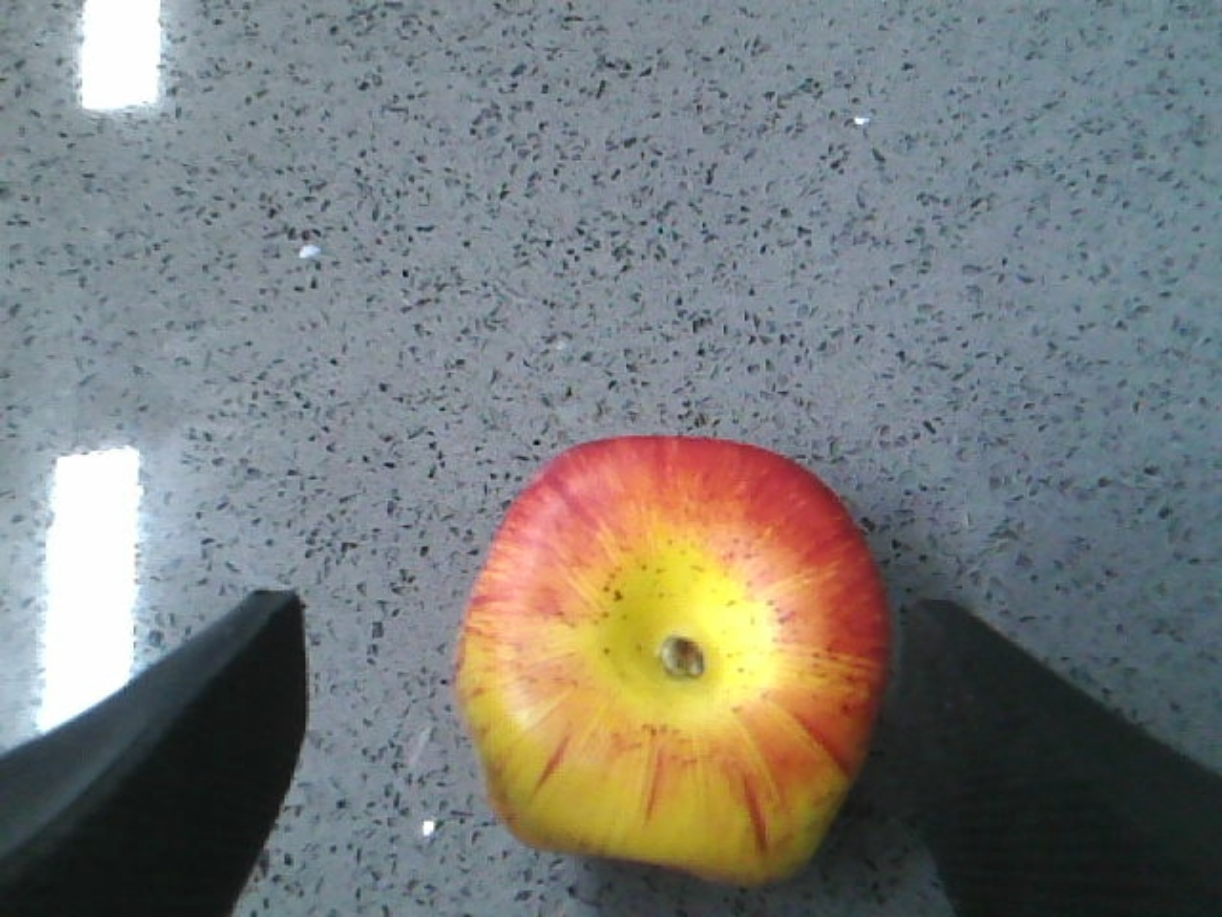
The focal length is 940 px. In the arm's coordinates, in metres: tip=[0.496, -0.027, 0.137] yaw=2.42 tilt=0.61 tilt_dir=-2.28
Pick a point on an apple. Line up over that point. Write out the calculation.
Apple: pixel (697, 736)
Spot straight below the gripper: (608, 664)
Gap right in the picture: about 0.011 m
Gap up in the picture: about -0.010 m
Picture right, in the arm's axes = (cos(yaw), sin(yaw)) = (cos(2.42), sin(2.42)) = (-0.751, 0.661)
Picture up, in the arm's axes = (-sin(yaw), cos(yaw)) = (-0.661, -0.751)
Move = gap right * picture right + gap up * picture up = 0.011 * (-0.751, 0.661) + (-0.010) * (-0.661, -0.751) = (-0.002, 0.015) m
Target = tip + move = (0.496, -0.027) + (-0.002, 0.015) = (0.494, -0.012) m
Distance to move = sqrt((-0.002)^2 + 0.015^2) = 0.015 m
Lined up to begin with (within 0.02 m)? 0.015 < 0.02, so yes
